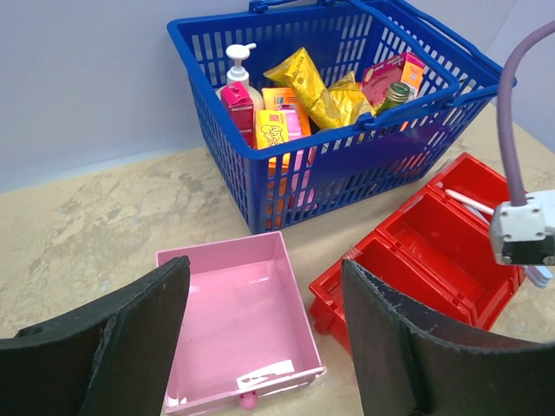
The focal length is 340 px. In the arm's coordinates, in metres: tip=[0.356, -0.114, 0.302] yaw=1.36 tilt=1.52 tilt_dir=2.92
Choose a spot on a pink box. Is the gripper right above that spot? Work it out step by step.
Pink box: at (245, 348)
Spot straight below the gripper: (256, 388)
Offset right in the picture ~ -0.014 m
Offset up in the picture ~ 0.048 m
Picture right, in the arm's axes = (cos(yaw), sin(yaw)) = (cos(1.36), sin(1.36)) = (0.209, 0.978)
Picture up, in the arm's axes = (-sin(yaw), cos(yaw)) = (-0.978, 0.209)
Move = offset right * picture right + offset up * picture up = -0.014 * (0.209, 0.978) + 0.048 * (-0.978, 0.209) = (-0.050, -0.004) m
Target = tip + move = (0.356, -0.114) + (-0.050, -0.004) = (0.306, -0.118) m
Distance to move = sqrt((-0.050)**2 + (-0.004)**2) = 0.050 m
Lined up (within 0.02 m)? 0.050 >= 0.02, so no
